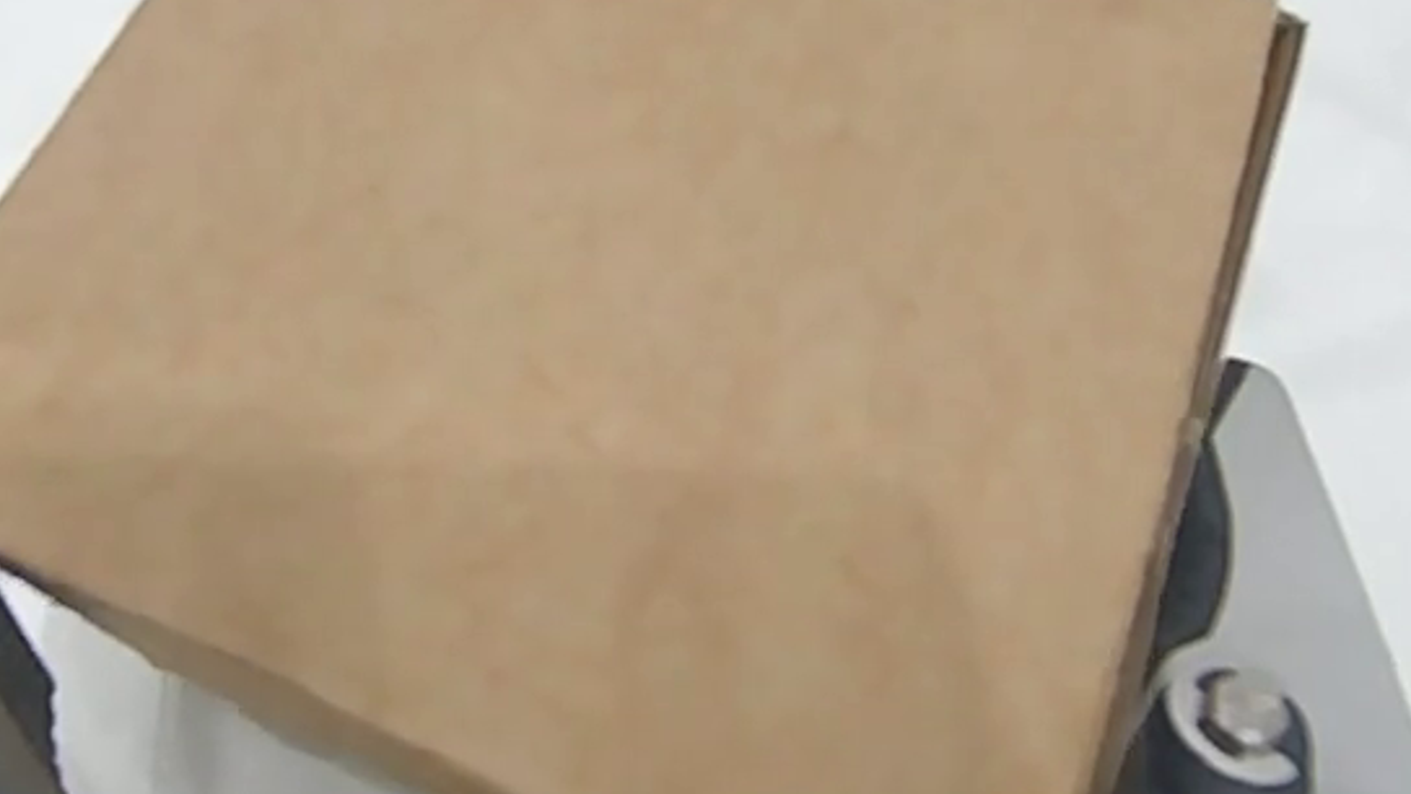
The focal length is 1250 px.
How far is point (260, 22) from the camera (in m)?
0.100
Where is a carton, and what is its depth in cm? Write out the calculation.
Location: (608, 278)
Edges: (86, 80), (1193, 458)
Span in the image = √((1193 - 86)² + (458 - 80)²) = 1170 px
True span ≈ 8.8 cm
Distance from the camera = focal length × true span / span in the image = 1250 × 8.8 / 1170 = 9.4 cm
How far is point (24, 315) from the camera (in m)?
0.089
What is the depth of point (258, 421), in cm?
8.6
